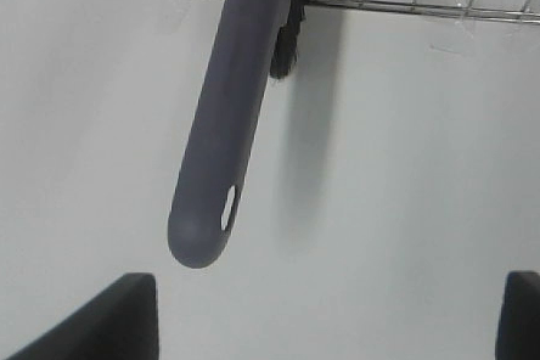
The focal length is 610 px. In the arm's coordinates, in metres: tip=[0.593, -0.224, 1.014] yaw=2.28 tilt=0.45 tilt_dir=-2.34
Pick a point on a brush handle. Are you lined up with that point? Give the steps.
Brush handle: pixel (256, 11)
Going straight down, the gripper lands at: (335, 238)
Error right in the picture ≈ -0.040 m
Error up in the picture ≈ 0.118 m
Picture right, in the arm's axes = (cos(yaw), sin(yaw)) = (cos(2.28), sin(2.28)) = (-0.651, 0.759)
Picture up, in the arm's axes = (-sin(yaw), cos(yaw)) = (-0.759, -0.651)
Move = error right · picture right + error up · picture up = -0.040 · (-0.651, 0.759) + 0.118 · (-0.759, -0.651) = (-0.064, -0.107) m
Goal = tip + move = (0.593, -0.224) + (-0.064, -0.107) = (0.529, -0.331) m
Length of the move = √((-0.064)² + (-0.107)²) = 0.125 m
Lined up (within 0.02 m)? 0.125 ≥ 0.02, so no
